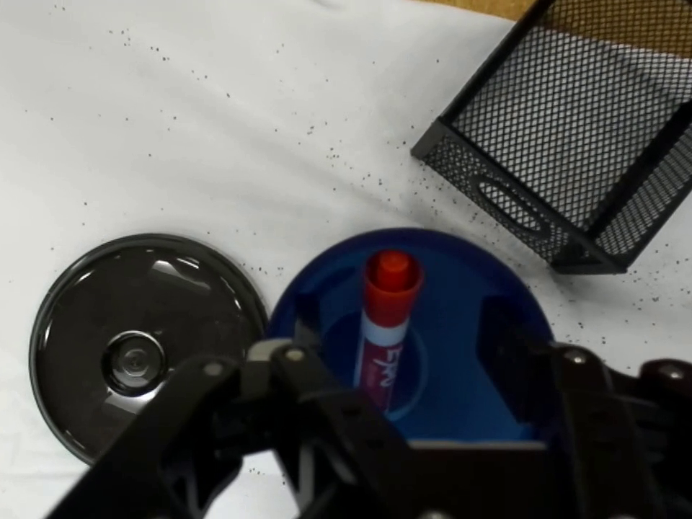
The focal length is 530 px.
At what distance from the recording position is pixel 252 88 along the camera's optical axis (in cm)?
26.8

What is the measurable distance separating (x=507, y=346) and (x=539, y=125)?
0.555 feet

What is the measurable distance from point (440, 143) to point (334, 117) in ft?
0.200

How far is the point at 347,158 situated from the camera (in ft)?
0.888

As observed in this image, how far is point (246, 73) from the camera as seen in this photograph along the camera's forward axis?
0.880 ft

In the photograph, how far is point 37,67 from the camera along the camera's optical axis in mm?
262

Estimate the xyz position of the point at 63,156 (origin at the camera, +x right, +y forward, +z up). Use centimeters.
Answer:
(-14.4, 26.1, 5.3)

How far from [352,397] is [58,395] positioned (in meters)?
0.212

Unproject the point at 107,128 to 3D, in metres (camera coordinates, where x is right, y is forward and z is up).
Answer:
(-0.122, 0.263, 0.067)

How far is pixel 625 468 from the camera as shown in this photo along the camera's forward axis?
0.083 m

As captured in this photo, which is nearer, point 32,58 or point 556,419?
point 556,419

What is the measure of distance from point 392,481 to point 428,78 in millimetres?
236

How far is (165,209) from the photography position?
26.3 cm

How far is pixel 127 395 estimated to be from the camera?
252 mm

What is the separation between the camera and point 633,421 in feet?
0.324

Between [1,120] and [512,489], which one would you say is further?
[1,120]

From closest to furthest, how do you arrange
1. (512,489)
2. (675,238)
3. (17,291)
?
(512,489) → (17,291) → (675,238)

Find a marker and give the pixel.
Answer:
(385,334)
